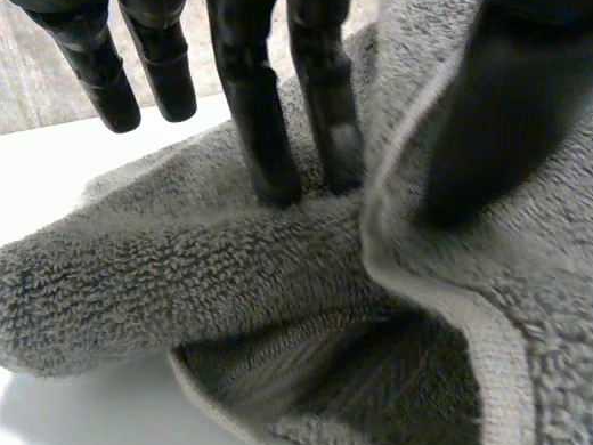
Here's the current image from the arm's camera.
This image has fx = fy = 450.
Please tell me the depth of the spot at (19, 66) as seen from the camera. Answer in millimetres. 617 millimetres
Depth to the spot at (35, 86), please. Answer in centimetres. 63.3 centimetres
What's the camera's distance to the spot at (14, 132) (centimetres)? 62.7 centimetres
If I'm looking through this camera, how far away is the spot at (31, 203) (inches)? 18.6 inches
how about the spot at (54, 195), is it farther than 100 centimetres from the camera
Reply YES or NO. NO
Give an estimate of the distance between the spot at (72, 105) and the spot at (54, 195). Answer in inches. 9.4 inches
